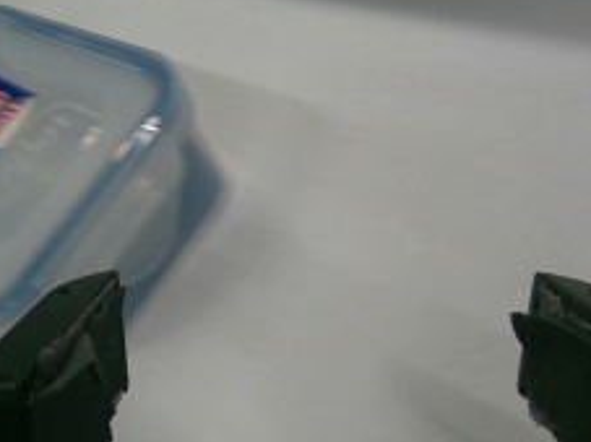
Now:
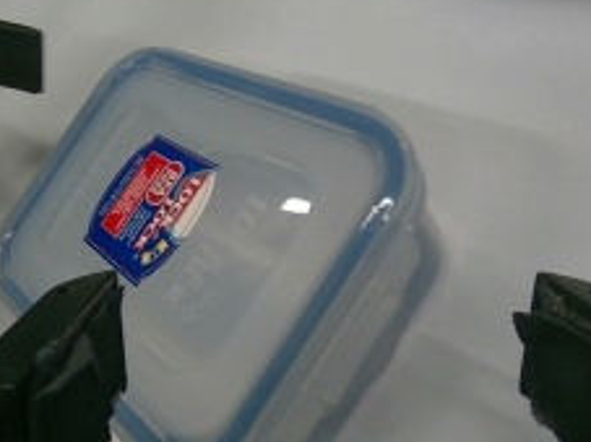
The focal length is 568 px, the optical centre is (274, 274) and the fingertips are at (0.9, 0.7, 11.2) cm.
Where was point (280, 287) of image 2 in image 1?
[69, 182]
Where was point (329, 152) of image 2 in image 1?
[120, 84]
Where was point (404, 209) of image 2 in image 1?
[171, 125]
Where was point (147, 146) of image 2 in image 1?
out of view
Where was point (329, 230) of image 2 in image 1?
[111, 139]
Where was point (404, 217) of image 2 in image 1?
[171, 131]
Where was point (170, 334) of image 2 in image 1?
out of view
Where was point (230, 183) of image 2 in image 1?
[43, 107]
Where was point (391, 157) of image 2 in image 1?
[164, 86]
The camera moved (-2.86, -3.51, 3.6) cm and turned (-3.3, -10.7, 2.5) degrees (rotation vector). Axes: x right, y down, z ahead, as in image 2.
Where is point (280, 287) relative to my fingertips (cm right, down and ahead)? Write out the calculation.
In image 1: (69, 182)
Lens distortion: small
Corrected for the turn = (69, 182) rotated by (3.3, 10.7, -2.5) degrees = (177, 160)
Parallax in y = 160 - 287 = -127 px
Pixels from centre = 160 - 274 = -114 px
Depth = (focal length × move down - pixels from centre × move ahead) / parallax = (568 × (-3.51) - (-114) × 3.6) / (-127) = (-1993.68 - (-410.4)) / (-127) = -1583.28 / (-127) = 12.5 cm
Right of the camera = (x - centre x) × depth / focal length = (280 - 274) × 12.5 / 568 = 0.1 cm
Down from the camera = (y - centre y) × depth / focal length = (287 - 274) × 12.5 / 568 = 0.3 cm
Offset = (right, down, depth) - fingertips = (0.1, 0.3, 12.5) - (0.9, 0.7, 11.2) = (-0.8, -0.4, 1.3) cm
If I closed now, would that point be between the fingertips? maybe
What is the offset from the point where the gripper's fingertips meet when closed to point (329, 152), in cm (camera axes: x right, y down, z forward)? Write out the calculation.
In image 1: (120, 84)
Lens distortion: small
Corrected for the turn = (120, 84) rotated by (3.3, 10.7, -2.5) degrees = (219, 59)
Parallax in x = 219 - 329 = -110 px
Pixels from centre = 219 - 274 = -55 px
Depth = (focal length × move right - pixels from centre × move ahead) / parallax = (568 × (-2.86) - (-55) × 3.6) / (-110) = (-1624.48 - (-198)) / (-110) = -1426.48 / (-110) = 13.0 cm
Right of the camera = (x - centre x) × depth / focal length = (329 - 274) × 13.0 / 568 = 1.3 cm
Down from the camera = (y - centre y) × depth / focal length = (152 - 274) × 13.0 / 568 = -2.8 cm
Offset = (right, down, depth) - fingertips = (1.3, -2.8, 13.0) - (0.9, 0.7, 11.2) = (0.4, -3.5, 1.8) cm
If I closed now, would that point be between the fingertips? no
